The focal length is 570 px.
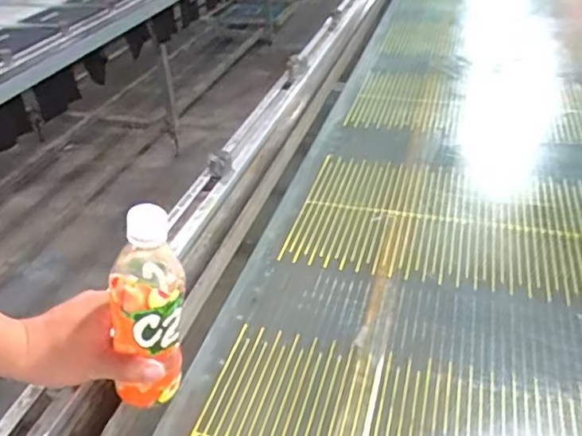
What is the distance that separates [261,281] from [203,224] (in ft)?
0.425

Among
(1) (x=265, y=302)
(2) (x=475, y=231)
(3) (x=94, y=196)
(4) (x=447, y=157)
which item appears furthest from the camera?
(3) (x=94, y=196)

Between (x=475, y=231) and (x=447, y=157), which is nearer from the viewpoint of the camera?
(x=475, y=231)

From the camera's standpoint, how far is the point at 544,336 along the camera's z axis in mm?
593

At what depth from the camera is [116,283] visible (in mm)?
449

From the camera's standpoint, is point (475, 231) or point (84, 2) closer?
point (475, 231)

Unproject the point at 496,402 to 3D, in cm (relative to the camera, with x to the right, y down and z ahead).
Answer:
(19.2, 17.3, 52.8)

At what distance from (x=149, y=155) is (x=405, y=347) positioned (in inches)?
91.76

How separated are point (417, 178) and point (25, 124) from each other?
1.186 metres

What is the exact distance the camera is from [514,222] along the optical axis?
29.84 inches

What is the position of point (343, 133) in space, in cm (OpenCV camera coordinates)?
(9.2, -14.9, 99.7)

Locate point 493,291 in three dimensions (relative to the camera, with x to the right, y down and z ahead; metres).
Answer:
(0.234, 0.085, 0.654)

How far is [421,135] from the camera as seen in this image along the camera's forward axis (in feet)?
3.262

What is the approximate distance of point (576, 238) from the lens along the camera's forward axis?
2.382ft

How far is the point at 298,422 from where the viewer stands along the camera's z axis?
52.0 centimetres

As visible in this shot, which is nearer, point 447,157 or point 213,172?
point 213,172

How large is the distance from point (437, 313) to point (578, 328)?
0.473 ft

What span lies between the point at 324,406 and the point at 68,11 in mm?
2061

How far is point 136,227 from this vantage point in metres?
0.433

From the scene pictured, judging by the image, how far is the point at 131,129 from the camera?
9.310 feet

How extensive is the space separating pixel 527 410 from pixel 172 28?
2195 millimetres

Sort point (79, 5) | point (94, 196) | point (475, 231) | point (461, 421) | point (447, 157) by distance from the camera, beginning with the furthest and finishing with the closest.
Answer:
point (94, 196) > point (79, 5) > point (447, 157) > point (475, 231) > point (461, 421)

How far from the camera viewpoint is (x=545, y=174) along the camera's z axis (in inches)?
37.42
